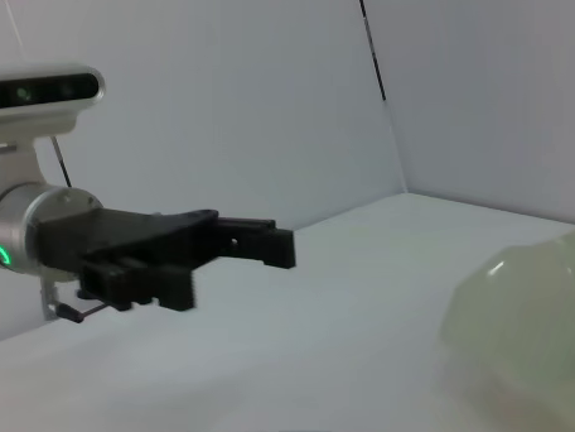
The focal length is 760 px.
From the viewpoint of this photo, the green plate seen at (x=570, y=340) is 19.5 in away.
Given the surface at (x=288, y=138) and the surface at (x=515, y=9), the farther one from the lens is the surface at (x=288, y=138).
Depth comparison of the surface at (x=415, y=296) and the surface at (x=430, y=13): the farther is the surface at (x=430, y=13).
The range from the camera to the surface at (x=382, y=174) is 38.6 in.
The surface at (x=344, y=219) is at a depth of 37.1 in.
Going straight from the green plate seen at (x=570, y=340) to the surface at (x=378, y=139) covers 20.2 in.
